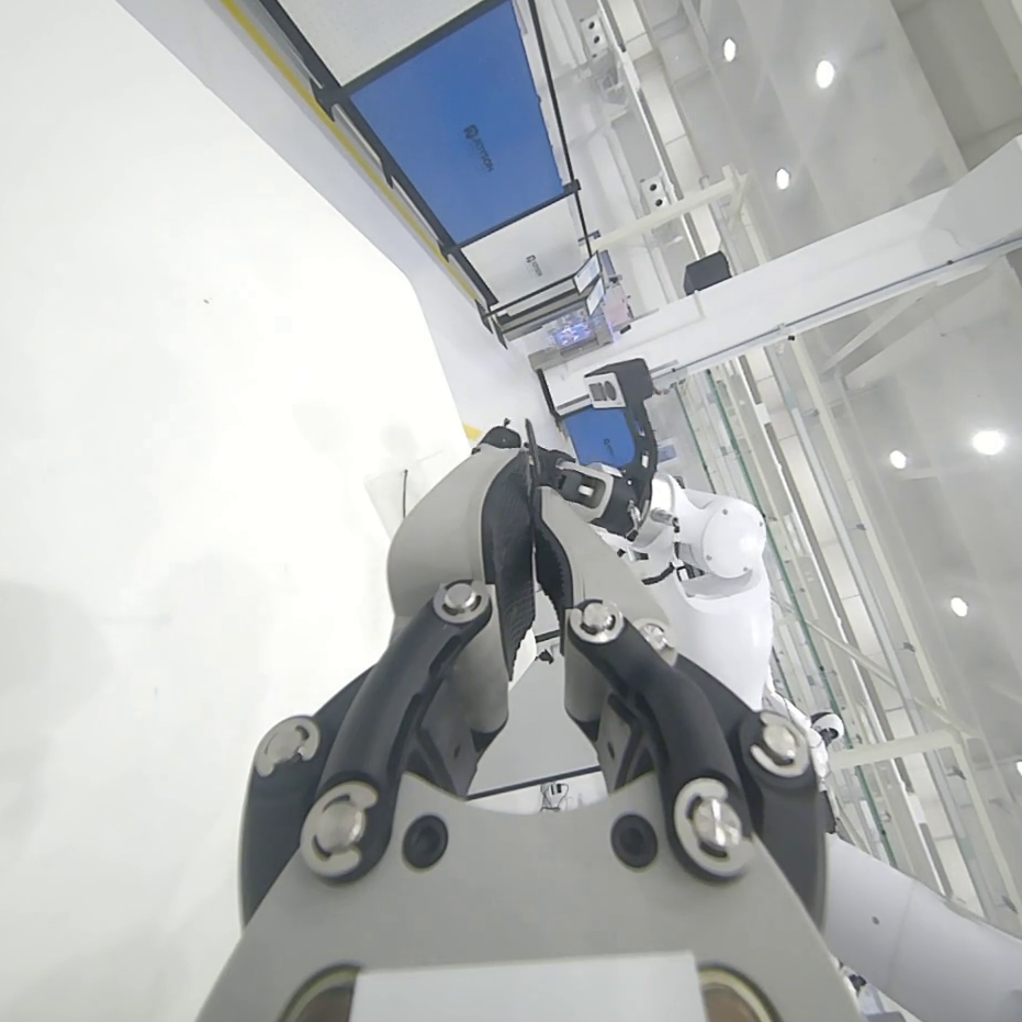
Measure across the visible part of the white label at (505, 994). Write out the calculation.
Real size ≈ 3.4 cm
Endpoints: (355, 994), (699, 994)
Size in pixels = 699 - 355 = 344 px
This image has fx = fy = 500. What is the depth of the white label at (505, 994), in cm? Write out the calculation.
Depth = focal length × real size / size in pixels = 500 × 3.4 / 344 = 4.9 cm
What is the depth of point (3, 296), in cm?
20.3
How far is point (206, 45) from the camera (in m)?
1.355
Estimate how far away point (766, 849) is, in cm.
6.1
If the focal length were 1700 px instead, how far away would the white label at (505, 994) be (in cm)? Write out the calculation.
Depth = focal length × real size / size in pixels = 1700 × 3.4 / 344 = 16.8 cm
